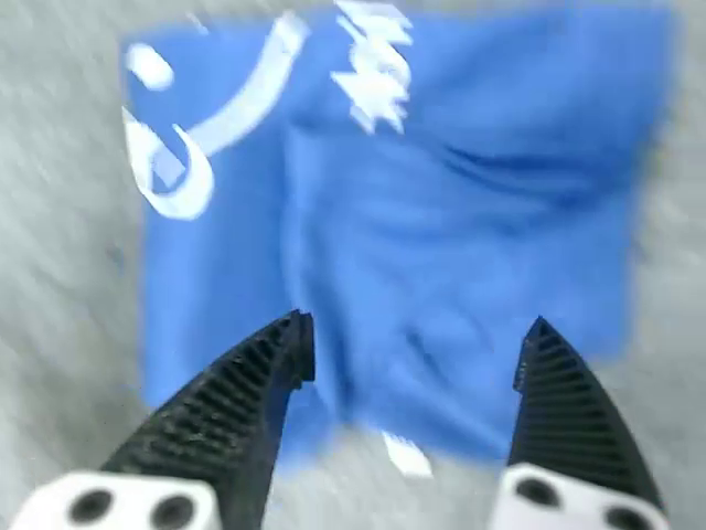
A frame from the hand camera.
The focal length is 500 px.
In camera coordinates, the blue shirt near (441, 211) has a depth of 7.3 inches.
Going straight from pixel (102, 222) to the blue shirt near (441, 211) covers 5.5 inches.
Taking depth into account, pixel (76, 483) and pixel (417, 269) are 5.7 inches apart.
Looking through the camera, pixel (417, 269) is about 7.8 inches away.
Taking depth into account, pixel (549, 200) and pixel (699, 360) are 3.5 inches apart.
